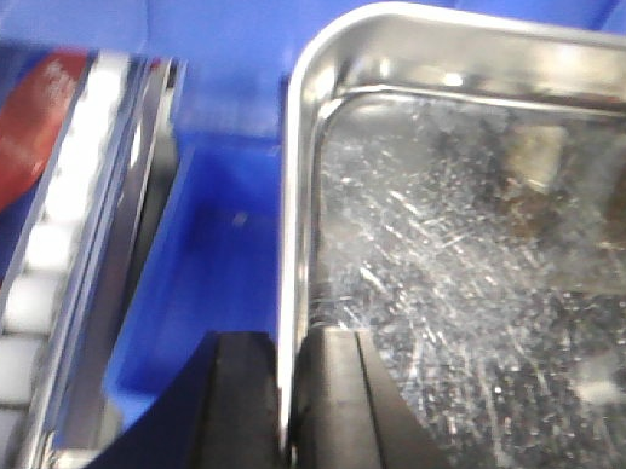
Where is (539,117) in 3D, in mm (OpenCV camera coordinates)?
(83, -43, 226)

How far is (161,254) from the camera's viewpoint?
0.59m

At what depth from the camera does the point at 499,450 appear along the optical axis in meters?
0.16

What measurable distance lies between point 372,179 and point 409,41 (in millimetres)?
52

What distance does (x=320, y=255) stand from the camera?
0.17m

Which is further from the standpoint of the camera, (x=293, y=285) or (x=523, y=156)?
(x=523, y=156)

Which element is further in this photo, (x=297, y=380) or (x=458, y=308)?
(x=458, y=308)

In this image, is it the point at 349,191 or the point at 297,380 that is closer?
the point at 297,380

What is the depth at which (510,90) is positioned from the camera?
22.2cm

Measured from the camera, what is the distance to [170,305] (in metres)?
0.84

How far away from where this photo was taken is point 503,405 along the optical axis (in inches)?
6.63

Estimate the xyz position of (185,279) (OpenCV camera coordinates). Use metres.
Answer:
(-0.184, 0.066, 0.864)

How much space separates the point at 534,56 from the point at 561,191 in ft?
0.16

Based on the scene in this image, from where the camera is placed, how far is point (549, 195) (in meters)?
0.21

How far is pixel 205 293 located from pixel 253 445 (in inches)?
30.97

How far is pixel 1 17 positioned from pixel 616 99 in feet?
1.06

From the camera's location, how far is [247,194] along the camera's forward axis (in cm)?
88.0
